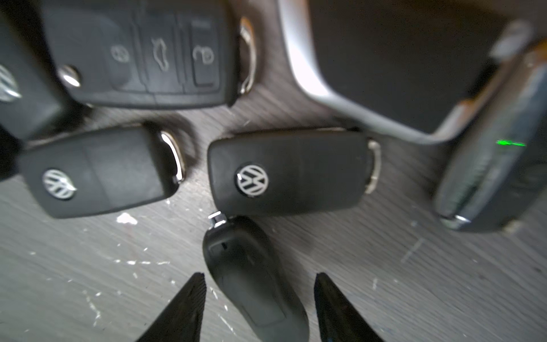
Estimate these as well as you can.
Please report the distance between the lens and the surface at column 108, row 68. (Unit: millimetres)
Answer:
65
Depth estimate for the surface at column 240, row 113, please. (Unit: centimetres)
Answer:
8
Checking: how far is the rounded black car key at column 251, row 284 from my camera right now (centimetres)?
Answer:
9
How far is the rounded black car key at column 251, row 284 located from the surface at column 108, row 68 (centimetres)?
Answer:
10
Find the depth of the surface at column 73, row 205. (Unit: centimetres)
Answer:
8
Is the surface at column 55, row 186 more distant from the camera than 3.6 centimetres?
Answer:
Yes.
